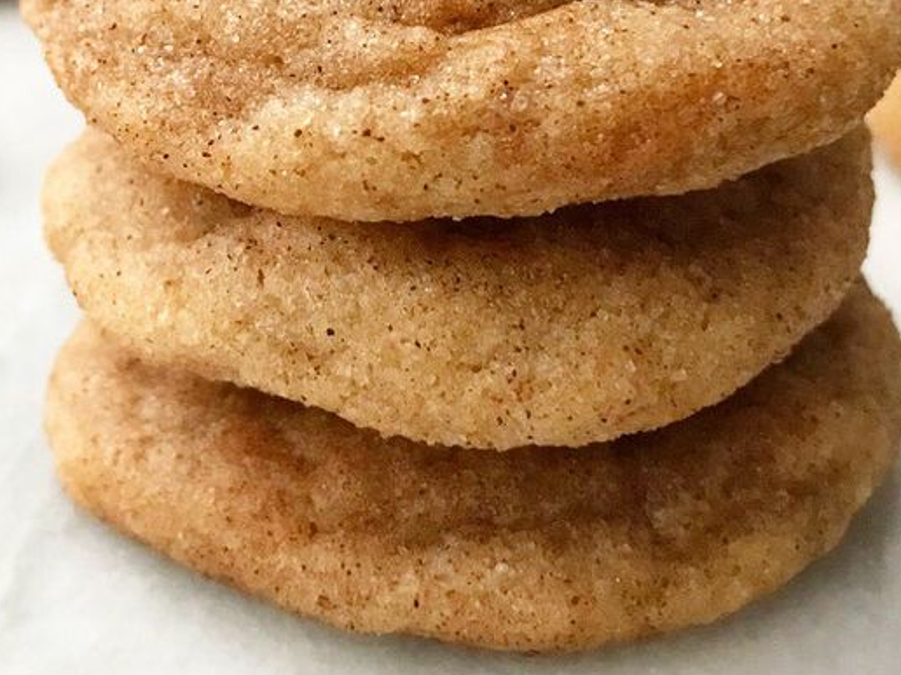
From the lens, the middle cookie located at (470,297) is about 184 millimeters away.
The distance between the lens and the stack of cookie located at (477,194) is 173 millimeters.
The true length of the bottom cookie located at (486,508), not its pixel size, is 73 millimeters.
The span of the middle cookie located at (470,297) along its longest direction is 67 millimeters.
From where the picture was taken, the bottom cookie located at (486,508) is about 196 millimeters away.
